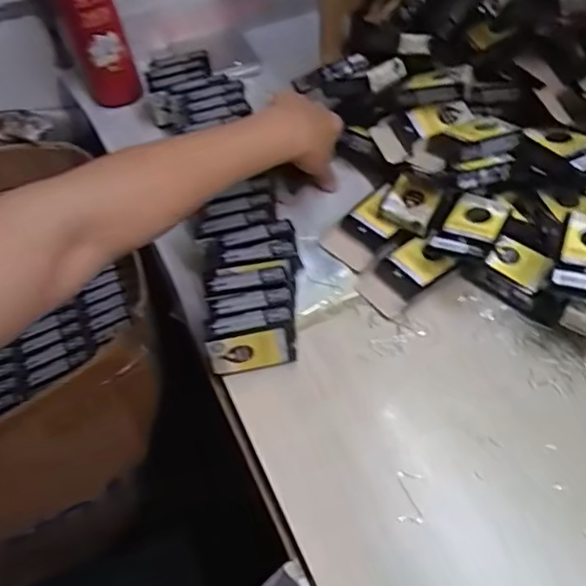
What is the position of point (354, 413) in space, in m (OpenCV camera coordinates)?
(0.050, 0.097, 0.463)

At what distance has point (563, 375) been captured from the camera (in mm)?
468

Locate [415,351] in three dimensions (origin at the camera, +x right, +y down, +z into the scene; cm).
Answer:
(10.6, 5.0, 49.2)

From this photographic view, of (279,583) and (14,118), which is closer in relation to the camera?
(279,583)

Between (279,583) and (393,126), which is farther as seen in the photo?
(393,126)

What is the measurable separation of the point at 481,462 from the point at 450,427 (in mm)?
34

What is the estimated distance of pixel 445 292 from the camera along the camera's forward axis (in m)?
0.53

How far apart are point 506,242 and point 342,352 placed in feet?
0.62

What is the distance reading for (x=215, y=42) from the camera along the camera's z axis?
83.5cm

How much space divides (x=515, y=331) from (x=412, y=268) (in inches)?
4.14

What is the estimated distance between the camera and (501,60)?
1.964ft

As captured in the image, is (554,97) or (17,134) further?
(17,134)

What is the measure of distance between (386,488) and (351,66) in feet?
1.40

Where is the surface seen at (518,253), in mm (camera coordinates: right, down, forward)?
(211, -37, 524)

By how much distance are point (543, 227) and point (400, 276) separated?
14.6cm

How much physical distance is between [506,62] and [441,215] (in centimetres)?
20.6

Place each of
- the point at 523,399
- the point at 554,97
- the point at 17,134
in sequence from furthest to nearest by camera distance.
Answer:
the point at 17,134
the point at 554,97
the point at 523,399

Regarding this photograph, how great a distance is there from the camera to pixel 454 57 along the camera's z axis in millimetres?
600

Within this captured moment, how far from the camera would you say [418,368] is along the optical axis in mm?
482

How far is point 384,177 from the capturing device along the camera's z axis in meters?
0.59

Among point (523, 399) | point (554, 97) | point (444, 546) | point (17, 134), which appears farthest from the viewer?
point (17, 134)

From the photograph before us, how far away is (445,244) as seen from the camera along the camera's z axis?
507 millimetres

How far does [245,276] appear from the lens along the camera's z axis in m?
0.48
